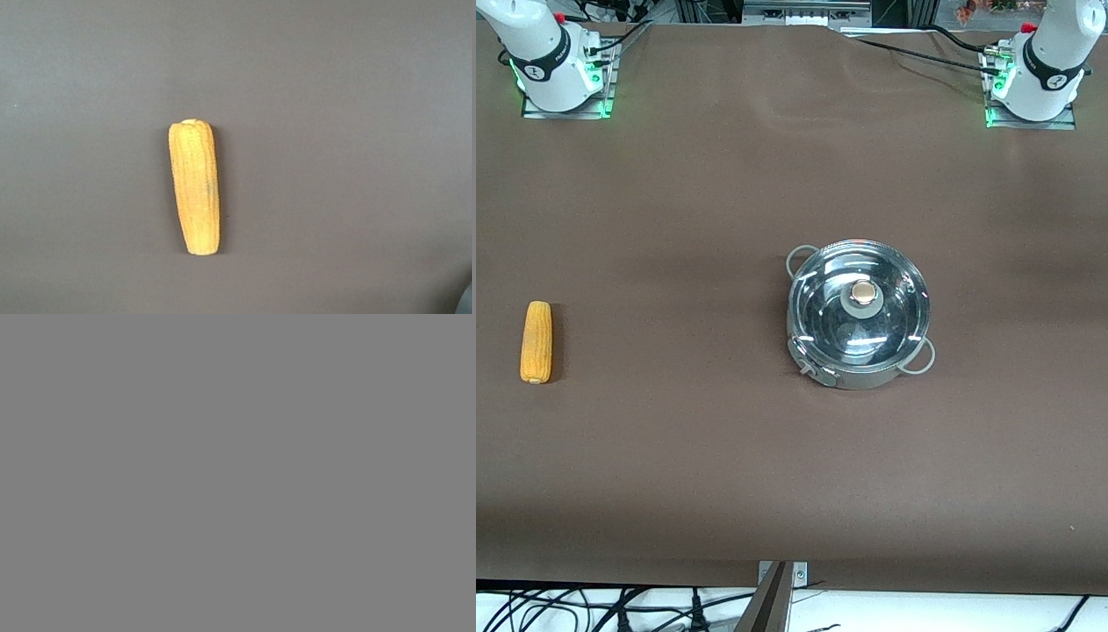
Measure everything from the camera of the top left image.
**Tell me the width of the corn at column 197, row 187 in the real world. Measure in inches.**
Approximately 2.0 inches

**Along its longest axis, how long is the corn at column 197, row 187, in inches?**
Approximately 6.1 inches

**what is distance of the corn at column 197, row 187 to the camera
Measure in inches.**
Approximately 20.3 inches

